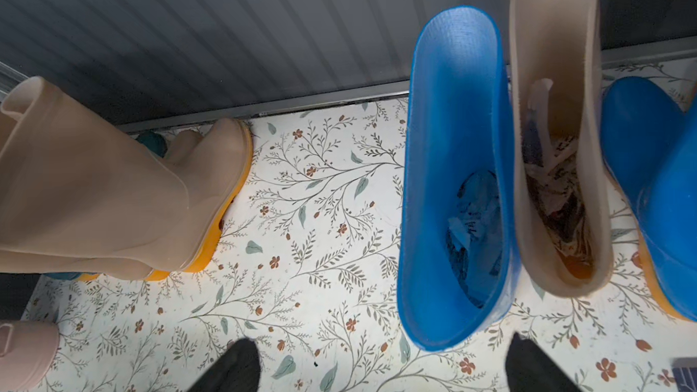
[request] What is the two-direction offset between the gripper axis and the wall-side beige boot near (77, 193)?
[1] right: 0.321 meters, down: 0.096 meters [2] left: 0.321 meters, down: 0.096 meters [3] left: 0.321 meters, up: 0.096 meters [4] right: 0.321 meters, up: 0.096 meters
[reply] 2
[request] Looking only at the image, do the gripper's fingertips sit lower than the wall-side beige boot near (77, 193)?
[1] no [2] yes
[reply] 2
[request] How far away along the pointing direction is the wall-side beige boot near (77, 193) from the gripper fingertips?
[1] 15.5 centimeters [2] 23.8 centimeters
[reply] 2
